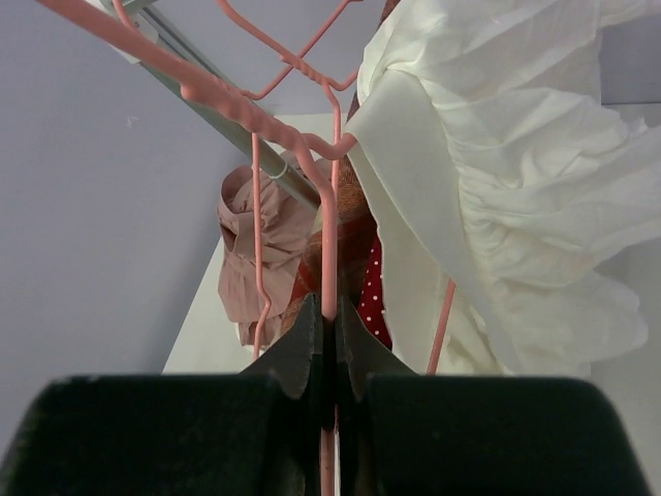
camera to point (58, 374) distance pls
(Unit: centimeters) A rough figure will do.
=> 76 cm
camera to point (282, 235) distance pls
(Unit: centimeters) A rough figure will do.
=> 59 cm
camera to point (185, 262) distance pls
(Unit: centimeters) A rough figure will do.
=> 94 cm
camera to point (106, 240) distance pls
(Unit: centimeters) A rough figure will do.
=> 79 cm
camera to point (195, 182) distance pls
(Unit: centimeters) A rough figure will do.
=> 92 cm
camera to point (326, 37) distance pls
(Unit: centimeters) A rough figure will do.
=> 67 cm
